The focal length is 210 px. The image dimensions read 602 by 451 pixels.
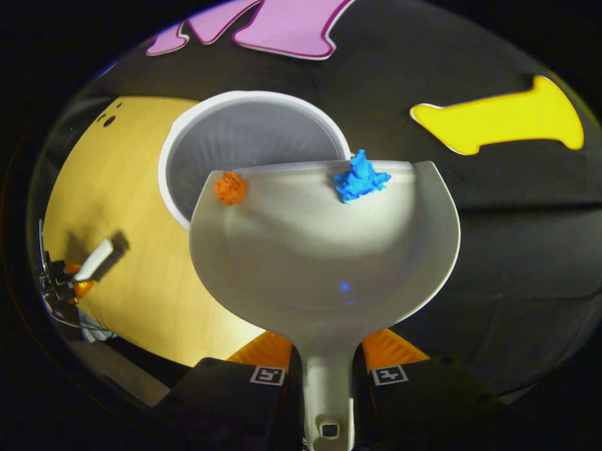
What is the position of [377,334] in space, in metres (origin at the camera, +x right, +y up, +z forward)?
(0.044, -0.076, 0.099)

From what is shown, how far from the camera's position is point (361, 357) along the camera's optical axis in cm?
7.9

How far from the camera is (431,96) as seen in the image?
0.179 metres

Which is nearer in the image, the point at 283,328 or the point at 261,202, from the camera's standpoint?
the point at 283,328

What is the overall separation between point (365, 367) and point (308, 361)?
1.22 inches

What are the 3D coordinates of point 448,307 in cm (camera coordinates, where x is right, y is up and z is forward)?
(47.0, -30.8, 47.2)

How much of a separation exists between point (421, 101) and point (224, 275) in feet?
1.139

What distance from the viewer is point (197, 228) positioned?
150 millimetres

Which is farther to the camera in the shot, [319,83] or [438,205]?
[319,83]

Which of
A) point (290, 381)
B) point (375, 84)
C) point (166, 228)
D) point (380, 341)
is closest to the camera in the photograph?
point (290, 381)

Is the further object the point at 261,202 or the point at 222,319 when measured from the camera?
the point at 222,319

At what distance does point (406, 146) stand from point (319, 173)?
0.929 ft

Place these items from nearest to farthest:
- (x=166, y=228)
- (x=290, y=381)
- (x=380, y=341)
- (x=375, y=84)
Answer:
1. (x=290, y=381)
2. (x=380, y=341)
3. (x=375, y=84)
4. (x=166, y=228)

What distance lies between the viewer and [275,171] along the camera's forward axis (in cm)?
18.1

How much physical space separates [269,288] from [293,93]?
1.152ft

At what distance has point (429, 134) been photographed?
0.269 metres

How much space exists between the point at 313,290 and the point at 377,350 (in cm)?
7.6

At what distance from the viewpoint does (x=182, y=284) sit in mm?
363

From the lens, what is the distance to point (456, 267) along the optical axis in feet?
1.533

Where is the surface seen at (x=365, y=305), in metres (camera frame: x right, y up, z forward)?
(0.047, -0.069, 0.133)

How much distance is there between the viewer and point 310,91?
0.271m

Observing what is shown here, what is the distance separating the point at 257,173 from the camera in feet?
0.610

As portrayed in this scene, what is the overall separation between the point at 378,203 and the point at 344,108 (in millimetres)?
250
